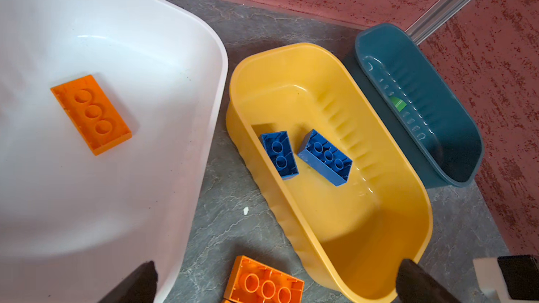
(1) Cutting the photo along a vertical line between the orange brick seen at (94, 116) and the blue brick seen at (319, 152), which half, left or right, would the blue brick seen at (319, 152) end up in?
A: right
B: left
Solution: A
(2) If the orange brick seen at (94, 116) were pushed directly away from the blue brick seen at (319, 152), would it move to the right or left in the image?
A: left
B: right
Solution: A
